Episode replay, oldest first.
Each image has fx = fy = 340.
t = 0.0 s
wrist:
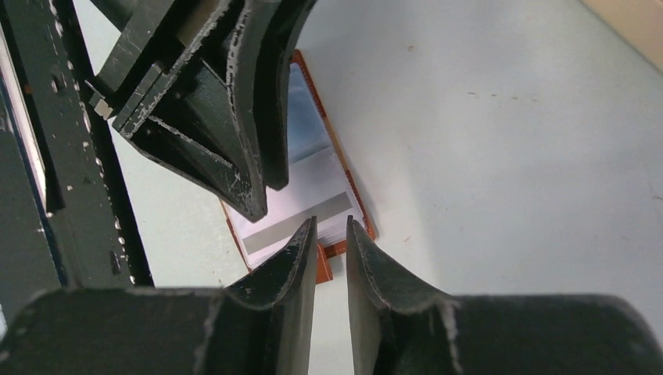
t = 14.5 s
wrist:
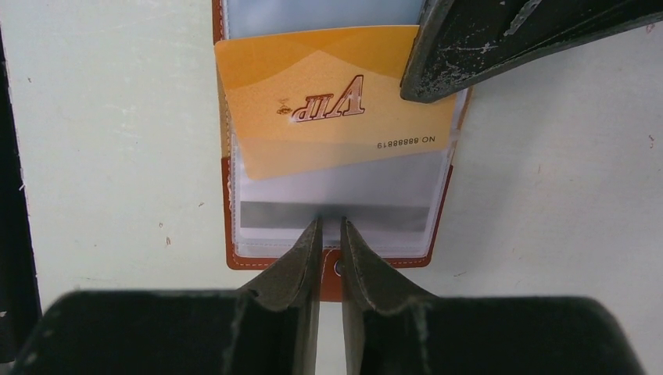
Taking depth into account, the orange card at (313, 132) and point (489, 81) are 8.2 centimetres apart.
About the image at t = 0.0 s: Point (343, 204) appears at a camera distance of 25.3 centimetres.
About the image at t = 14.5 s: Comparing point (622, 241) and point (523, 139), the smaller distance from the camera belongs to point (523, 139).
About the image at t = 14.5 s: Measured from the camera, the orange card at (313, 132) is 13.2 centimetres away.
